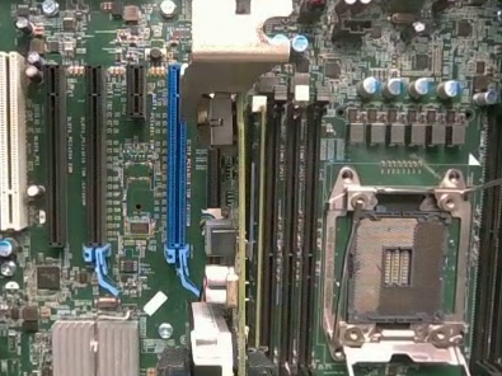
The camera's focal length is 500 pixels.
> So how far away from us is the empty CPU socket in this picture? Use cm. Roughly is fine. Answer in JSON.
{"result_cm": 26}
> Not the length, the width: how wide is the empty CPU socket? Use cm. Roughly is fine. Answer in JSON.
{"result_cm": 7}
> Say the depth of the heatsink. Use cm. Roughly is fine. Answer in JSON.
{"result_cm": 26}
